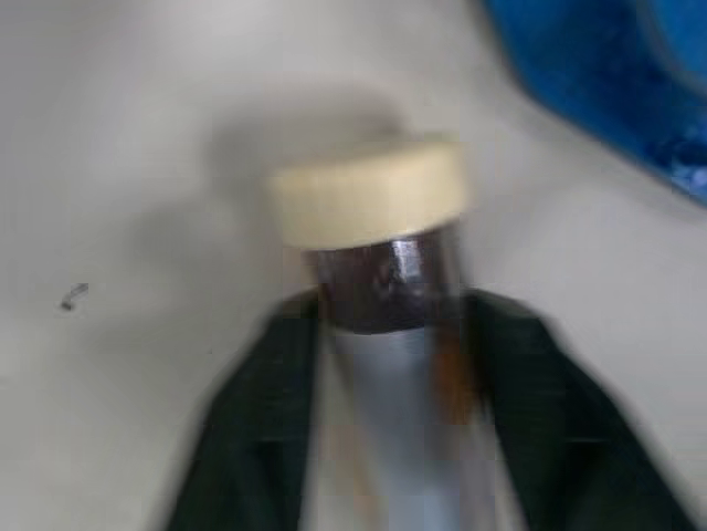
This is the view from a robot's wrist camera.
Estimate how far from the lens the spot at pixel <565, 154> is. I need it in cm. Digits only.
9.4
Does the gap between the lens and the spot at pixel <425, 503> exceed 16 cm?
no
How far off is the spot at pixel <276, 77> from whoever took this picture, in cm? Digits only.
8.9
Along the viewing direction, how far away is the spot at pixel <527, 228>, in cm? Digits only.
9.5
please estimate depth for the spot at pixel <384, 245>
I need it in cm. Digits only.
8.0
